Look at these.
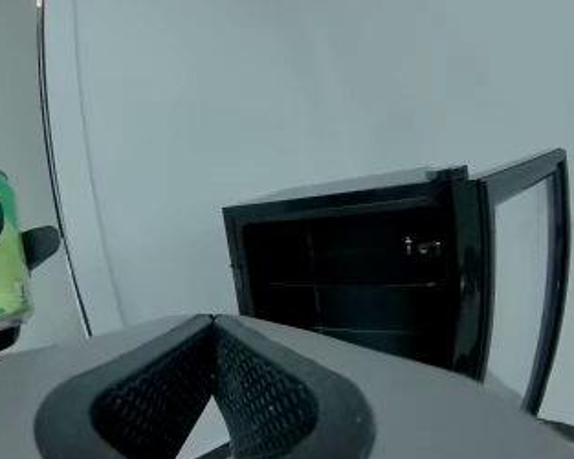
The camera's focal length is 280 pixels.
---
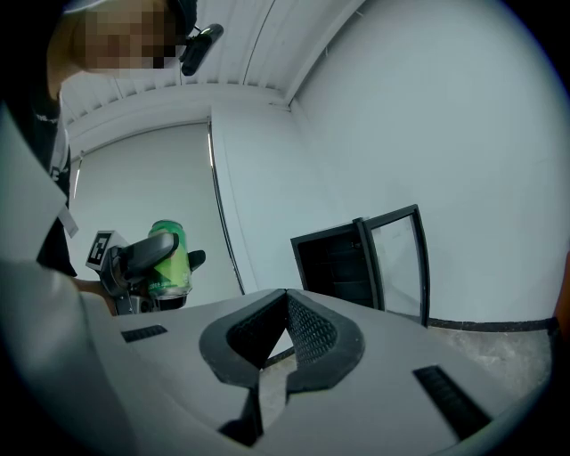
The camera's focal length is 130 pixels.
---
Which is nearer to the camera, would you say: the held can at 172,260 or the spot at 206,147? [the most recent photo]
the held can at 172,260

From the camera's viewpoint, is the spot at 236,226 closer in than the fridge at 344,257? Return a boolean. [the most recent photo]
false

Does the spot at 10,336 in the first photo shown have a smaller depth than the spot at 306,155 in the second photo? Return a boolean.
true

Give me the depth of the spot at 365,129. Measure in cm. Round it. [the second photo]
approximately 89 cm

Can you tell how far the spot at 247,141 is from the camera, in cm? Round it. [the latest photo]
approximately 117 cm

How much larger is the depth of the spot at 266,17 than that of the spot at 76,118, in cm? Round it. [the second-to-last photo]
approximately 43 cm

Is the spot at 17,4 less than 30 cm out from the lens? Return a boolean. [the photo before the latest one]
false

